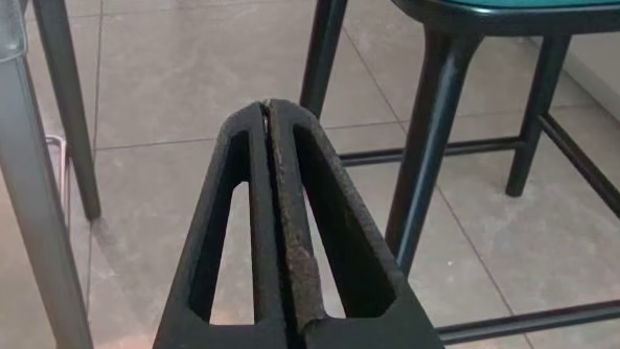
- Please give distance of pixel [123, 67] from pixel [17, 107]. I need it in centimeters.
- My estimate is 102.3 cm.
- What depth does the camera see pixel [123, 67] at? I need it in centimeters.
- It's about 149.8 cm away.
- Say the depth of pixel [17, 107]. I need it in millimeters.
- About 512 mm from the camera.
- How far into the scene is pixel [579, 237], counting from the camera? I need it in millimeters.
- Its depth is about 1147 mm.
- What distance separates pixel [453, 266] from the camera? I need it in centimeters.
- Depth: 107.6 cm.
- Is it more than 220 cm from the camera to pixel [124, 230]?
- no
